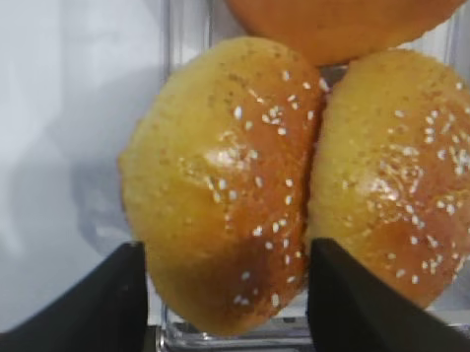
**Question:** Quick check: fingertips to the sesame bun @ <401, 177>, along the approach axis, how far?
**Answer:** Something like 2.3 cm.

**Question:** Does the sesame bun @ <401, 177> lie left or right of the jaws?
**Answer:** Should be right.

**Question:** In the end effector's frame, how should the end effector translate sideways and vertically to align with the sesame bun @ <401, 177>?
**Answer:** Shift 4.9 cm to the right and 2.3 cm up.

